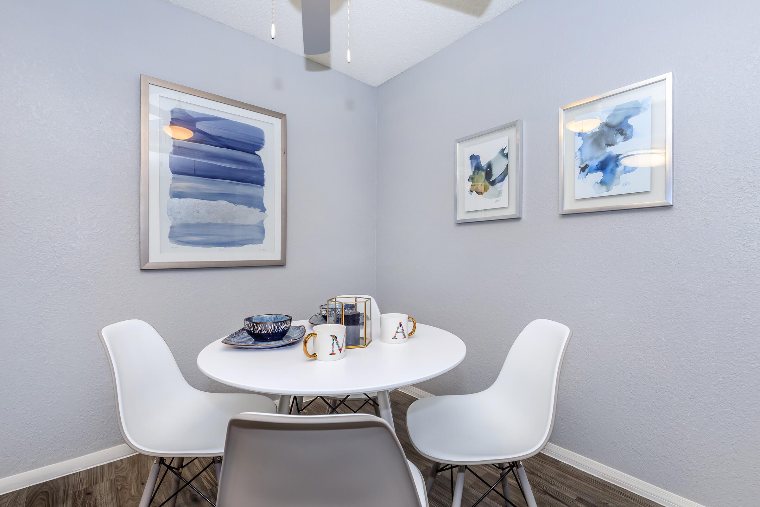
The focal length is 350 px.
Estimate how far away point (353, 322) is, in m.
1.324
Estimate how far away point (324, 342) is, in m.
1.110
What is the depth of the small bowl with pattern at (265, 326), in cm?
127.3
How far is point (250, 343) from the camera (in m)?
1.282
